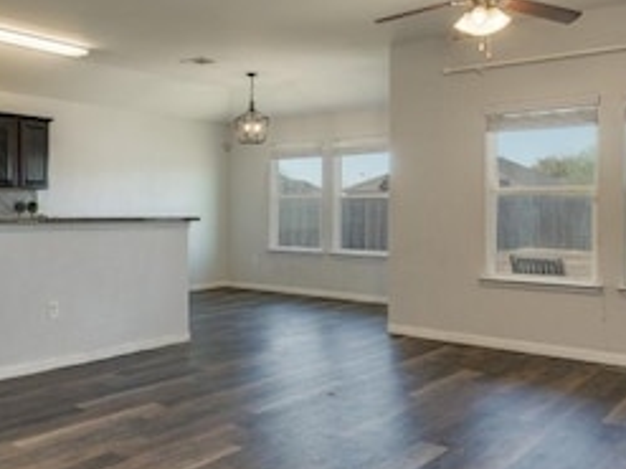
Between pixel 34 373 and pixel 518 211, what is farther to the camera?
pixel 518 211

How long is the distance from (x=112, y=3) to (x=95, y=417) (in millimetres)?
3019

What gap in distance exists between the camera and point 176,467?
10.4 ft

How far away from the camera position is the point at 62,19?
5.36 metres

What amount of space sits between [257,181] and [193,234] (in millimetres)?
1237

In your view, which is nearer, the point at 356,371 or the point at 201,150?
the point at 356,371

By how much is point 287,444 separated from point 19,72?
17.8ft

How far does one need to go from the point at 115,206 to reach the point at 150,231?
3.25 meters

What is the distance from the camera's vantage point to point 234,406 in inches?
163

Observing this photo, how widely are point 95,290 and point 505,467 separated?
10.9 ft

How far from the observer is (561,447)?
361cm

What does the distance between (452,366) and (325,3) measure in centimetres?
290

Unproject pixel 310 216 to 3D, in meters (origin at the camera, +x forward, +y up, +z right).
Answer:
(9.67, 0.27, -0.08)

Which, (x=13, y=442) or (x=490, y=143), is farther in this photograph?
(x=490, y=143)

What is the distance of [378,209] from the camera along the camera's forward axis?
9.03 metres

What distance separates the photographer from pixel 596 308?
5.57 metres

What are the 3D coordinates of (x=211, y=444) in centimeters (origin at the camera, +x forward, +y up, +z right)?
(347, -106, -53)

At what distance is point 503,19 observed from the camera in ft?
13.3

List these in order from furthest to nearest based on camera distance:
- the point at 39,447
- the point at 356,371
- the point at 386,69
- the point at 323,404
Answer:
the point at 386,69, the point at 356,371, the point at 323,404, the point at 39,447

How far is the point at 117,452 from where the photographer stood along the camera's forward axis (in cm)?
333

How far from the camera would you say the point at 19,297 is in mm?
4724

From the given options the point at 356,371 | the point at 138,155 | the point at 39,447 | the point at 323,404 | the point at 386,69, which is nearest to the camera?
the point at 39,447

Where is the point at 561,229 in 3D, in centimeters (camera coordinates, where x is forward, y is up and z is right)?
(580, 5, 201)
